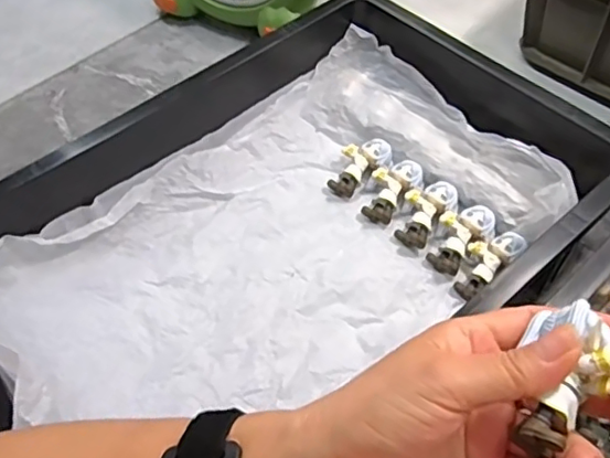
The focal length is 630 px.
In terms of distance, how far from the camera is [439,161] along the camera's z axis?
505mm

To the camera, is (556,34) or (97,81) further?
(97,81)

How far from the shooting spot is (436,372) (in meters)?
0.238

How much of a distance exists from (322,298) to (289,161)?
13.7 cm

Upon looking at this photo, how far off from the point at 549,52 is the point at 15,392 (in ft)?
1.740

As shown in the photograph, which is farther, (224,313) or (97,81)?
(97,81)

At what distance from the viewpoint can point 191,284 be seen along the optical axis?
477 mm

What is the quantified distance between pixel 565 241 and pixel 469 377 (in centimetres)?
19.8

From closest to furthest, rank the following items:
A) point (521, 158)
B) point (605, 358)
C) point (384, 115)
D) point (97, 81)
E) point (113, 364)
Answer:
point (605, 358) → point (113, 364) → point (521, 158) → point (384, 115) → point (97, 81)

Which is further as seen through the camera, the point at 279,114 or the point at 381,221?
the point at 279,114

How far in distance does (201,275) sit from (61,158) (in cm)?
13.4

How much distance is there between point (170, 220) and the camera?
510 millimetres

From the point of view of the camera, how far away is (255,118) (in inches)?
21.38

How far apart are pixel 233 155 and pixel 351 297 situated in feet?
0.545

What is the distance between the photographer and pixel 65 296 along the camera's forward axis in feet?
1.529

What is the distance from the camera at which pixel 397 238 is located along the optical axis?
1.607 feet

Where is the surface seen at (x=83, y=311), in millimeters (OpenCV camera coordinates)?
(-161, 60, 461)

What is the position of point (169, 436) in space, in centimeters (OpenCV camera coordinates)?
(-5.7, 8.7, 27.0)

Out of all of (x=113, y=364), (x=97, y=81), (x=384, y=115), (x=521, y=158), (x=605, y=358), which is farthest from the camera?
(x=97, y=81)

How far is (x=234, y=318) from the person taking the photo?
0.456 m

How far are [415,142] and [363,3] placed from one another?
5.34 inches

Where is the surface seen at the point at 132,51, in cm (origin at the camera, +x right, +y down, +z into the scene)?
(-18.2, -18.9, 65.4)

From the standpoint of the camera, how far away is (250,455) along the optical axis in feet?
0.823
